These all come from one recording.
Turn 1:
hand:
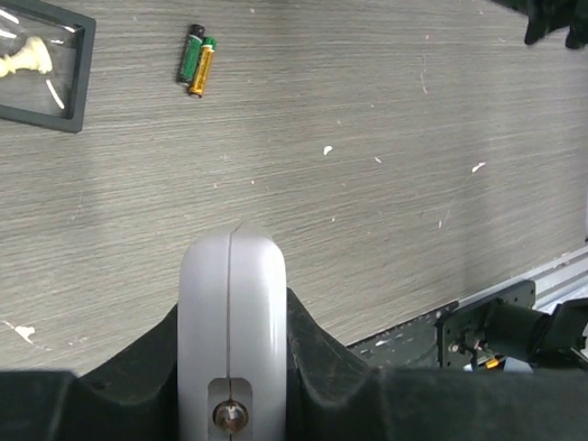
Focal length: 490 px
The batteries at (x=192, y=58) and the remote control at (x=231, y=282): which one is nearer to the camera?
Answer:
remote control
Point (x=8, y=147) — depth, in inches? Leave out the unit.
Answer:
10.9
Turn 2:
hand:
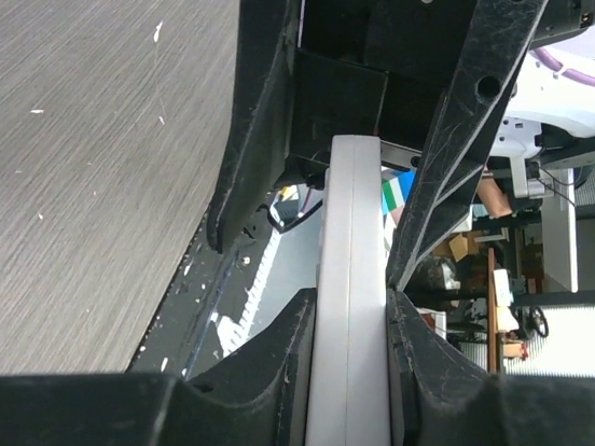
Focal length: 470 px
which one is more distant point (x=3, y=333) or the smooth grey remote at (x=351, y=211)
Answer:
point (x=3, y=333)
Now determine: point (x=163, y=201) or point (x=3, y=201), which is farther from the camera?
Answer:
point (x=163, y=201)
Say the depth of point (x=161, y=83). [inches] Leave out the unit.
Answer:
18.8
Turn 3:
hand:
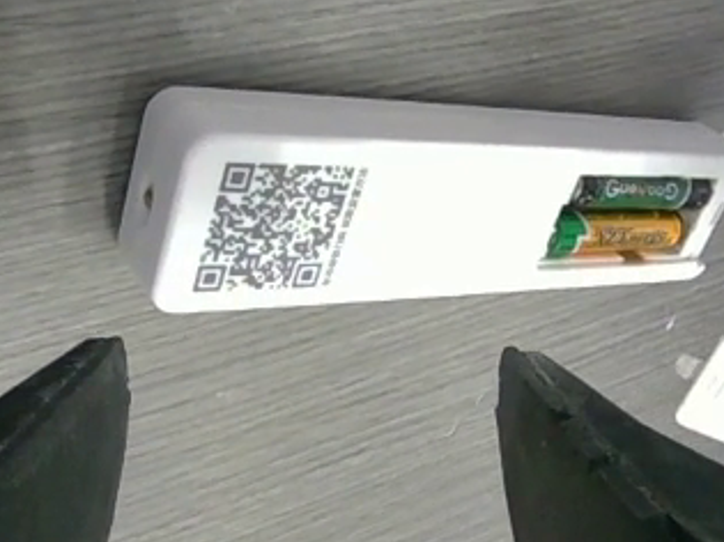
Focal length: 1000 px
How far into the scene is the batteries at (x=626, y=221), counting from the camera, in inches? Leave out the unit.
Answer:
8.9
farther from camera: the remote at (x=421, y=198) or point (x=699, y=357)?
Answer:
point (x=699, y=357)
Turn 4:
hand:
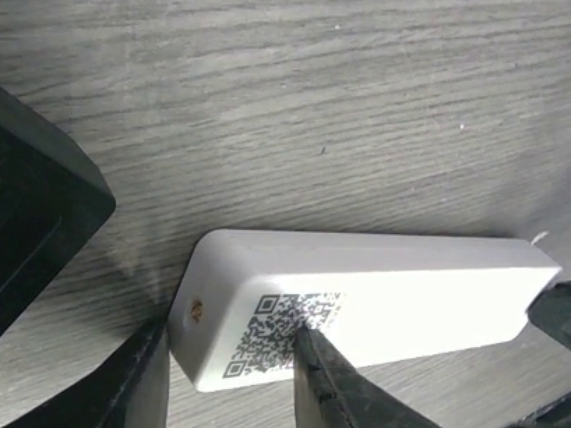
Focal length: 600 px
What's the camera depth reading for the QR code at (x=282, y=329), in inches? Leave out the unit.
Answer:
5.5
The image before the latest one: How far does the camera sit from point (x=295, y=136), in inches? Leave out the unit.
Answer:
6.4
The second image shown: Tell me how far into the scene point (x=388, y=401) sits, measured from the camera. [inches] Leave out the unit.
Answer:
3.9
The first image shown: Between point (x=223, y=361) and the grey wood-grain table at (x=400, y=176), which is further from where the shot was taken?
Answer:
grey wood-grain table at (x=400, y=176)
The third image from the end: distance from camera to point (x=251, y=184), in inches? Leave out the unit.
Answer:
7.0
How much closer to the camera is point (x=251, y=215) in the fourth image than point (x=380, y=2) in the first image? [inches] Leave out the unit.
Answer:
12.4
